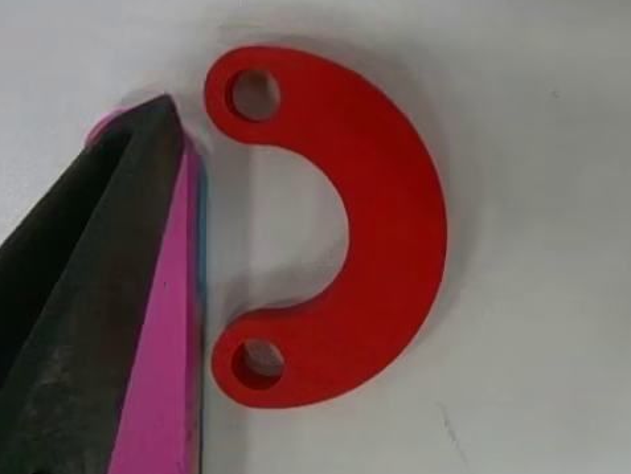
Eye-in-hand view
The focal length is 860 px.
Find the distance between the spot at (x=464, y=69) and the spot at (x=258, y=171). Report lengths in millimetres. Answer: 44 mm
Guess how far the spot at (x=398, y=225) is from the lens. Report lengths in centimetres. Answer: 15.9 cm
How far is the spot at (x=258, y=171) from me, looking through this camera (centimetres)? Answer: 16.8 cm
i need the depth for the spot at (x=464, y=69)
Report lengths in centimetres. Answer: 15.7 cm
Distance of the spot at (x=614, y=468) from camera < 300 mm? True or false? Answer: true
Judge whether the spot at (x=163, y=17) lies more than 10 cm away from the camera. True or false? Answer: true
